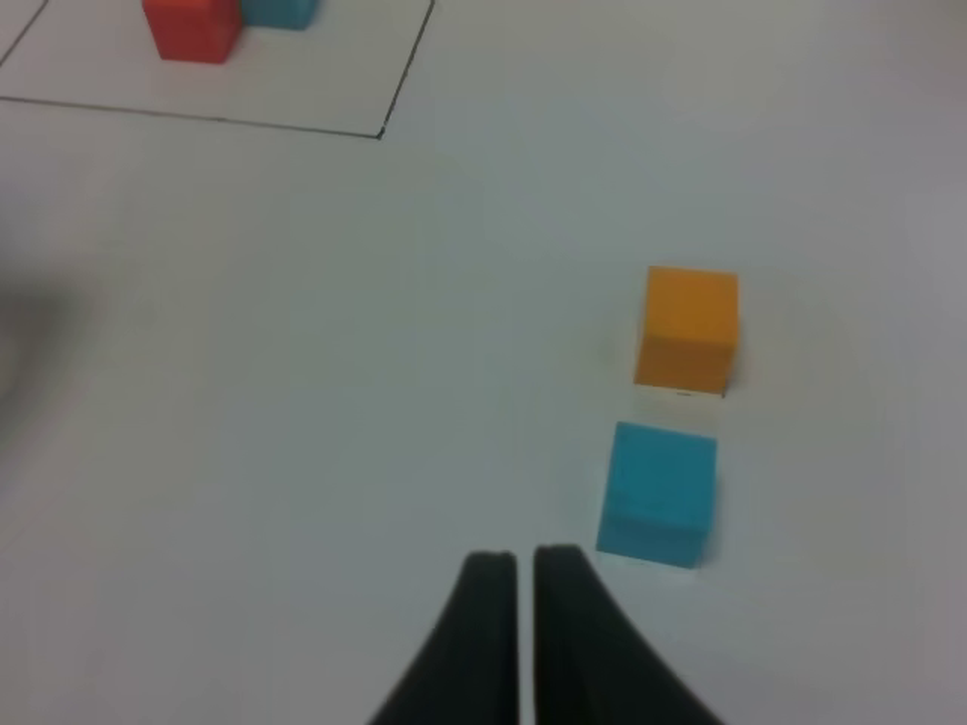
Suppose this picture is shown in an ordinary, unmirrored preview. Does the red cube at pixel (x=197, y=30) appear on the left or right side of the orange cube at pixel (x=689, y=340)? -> left
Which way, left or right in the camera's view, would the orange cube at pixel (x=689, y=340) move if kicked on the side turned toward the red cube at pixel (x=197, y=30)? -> right
